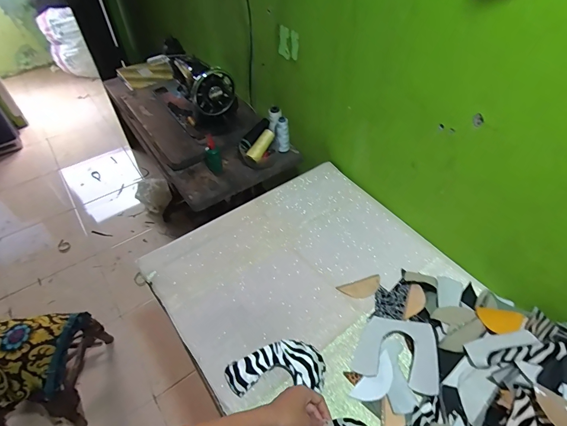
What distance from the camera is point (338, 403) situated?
62.5 cm

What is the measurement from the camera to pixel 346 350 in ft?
2.23

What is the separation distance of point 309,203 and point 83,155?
1.87 meters

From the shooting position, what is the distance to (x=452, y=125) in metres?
0.66

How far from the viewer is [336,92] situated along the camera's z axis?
900 millimetres

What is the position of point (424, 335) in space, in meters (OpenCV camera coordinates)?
(0.270, 0.235, 0.656)

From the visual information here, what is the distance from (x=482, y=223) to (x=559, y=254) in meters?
0.14

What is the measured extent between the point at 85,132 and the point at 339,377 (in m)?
2.36

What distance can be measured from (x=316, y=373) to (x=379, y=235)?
387 mm

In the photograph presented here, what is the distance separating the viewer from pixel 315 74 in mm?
943

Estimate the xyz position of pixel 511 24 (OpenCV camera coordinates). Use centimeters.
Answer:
(33.4, -27.5, 50.1)

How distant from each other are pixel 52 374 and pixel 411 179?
3.786 feet

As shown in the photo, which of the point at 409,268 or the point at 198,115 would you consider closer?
the point at 409,268

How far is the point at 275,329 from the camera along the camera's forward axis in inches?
27.90

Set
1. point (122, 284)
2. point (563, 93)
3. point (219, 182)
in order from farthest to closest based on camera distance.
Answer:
point (122, 284) > point (219, 182) > point (563, 93)

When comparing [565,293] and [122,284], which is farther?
[122,284]

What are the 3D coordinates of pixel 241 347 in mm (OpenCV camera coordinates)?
(-83, 267, 678)

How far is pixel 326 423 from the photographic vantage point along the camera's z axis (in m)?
0.54

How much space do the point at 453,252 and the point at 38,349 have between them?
1201 millimetres

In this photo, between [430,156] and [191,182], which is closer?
[430,156]

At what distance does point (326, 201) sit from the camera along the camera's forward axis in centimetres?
95.1

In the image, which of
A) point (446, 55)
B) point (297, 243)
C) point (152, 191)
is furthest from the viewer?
point (152, 191)

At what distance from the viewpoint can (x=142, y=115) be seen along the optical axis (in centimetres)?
121.4
